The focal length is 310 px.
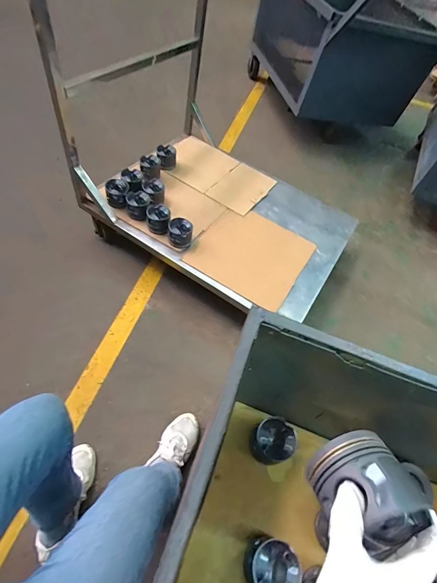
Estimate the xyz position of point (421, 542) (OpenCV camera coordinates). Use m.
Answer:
(0.180, 0.224, 0.277)

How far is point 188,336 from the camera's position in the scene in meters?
1.180

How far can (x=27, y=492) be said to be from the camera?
0.504 metres

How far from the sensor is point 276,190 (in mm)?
1471

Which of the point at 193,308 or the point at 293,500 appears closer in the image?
the point at 293,500

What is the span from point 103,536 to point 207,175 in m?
1.349

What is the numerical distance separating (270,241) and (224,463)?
2.822 ft

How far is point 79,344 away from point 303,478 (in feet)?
3.104

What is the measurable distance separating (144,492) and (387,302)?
1284 millimetres

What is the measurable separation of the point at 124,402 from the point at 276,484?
54.9cm

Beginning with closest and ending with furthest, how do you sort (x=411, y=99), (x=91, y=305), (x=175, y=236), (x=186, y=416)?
(x=186, y=416) → (x=175, y=236) → (x=91, y=305) → (x=411, y=99)

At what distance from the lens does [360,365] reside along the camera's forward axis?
0.483 metres

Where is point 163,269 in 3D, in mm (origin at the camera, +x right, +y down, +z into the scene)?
(-239, -94, 1346)

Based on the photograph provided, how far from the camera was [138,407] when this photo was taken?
1.006m

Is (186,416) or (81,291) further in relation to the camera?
(81,291)

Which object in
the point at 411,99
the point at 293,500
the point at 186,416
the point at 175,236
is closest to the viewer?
the point at 293,500

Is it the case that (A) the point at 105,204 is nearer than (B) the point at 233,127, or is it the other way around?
(A) the point at 105,204

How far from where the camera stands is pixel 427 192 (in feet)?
5.377

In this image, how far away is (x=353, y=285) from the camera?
140.5 centimetres

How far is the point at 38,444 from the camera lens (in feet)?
1.653

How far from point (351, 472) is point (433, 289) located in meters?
1.472

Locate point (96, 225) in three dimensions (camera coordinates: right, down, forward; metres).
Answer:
(-0.523, -0.283, 1.335)

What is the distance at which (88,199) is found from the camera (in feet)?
4.102
